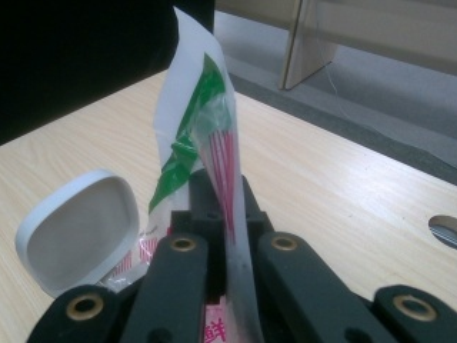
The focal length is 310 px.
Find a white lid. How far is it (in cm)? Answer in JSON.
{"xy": [77, 232], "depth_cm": 18.1}
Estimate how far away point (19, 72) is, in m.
0.629
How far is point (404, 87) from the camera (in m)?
1.838
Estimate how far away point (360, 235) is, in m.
0.351
